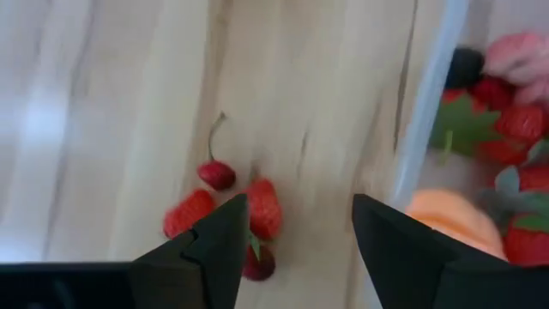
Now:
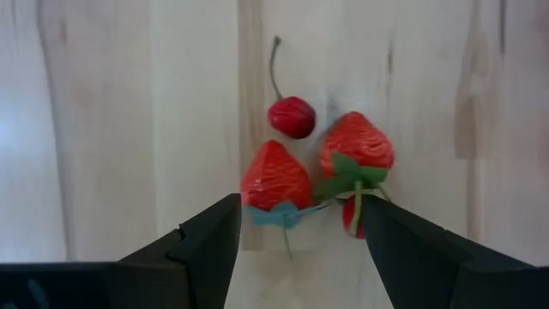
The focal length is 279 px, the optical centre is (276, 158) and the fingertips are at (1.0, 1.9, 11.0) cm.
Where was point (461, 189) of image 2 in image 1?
[344, 257]
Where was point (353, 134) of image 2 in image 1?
[256, 197]
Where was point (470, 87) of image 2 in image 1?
[363, 175]
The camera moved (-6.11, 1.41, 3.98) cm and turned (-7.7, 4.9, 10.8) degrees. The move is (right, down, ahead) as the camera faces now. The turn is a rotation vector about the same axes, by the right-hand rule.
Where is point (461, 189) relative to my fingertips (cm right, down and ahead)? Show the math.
Match in image 1: (344, 257)
Lens distortion: small
Corrected for the turn = (344, 257) rotated by (7.7, -4.9, -10.8) degrees = (330, 204)
Parallax in x = 330 − 461 = -131 px
Pixels from centre = 330 − 276 = 54 px
Depth = (focal length × move right − pixels from centre × move ahead) ÷ parallax = (279 × (-6.11) − 54 × 3.98) ÷ (-131) = (-1704.69 − 214.92) ÷ (-131) = -1919.61 ÷ (-131) = 14.7 cm
Right of the camera ≈ 9.9 cm
Down from the camera ≈ 1.6 cm
Offset = (right, down, depth) − fingertips = (9.9, 1.6, 14.7) − (1.0, 1.9, 11.0) = (8.9, -0.3, 3.7) cm
Would the fingertips close on that exact spot? no
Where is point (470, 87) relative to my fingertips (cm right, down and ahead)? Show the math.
Match in image 1: (363, 175)
Lens distortion: small
Corrected for the turn = (363, 175) rotated by (7.7, -4.9, -10.8) degrees = (336, 124)
Parallax in x = 336 − 470 = -134 px
Pixels from centre = 336 − 276 = 60 px
Depth = (focal length × move right − pixels from centre × move ahead) ÷ parallax = (279 × (-6.11) − 60 × 3.98) ÷ (-134) = (-1704.69 − 238.8) ÷ (-134) = -1943.49 ÷ (-134) = 14.5 cm
Right of the camera ≈ 10.2 cm
Down from the camera ≈ -3.8 cm
Offset = (right, down, depth) − fingertips = (10.2, -3.8, 14.5) − (1.0, 1.9, 11.0) = (9.2, -5.7, 3.5) cm
Would the fingertips close on that exact spot? no
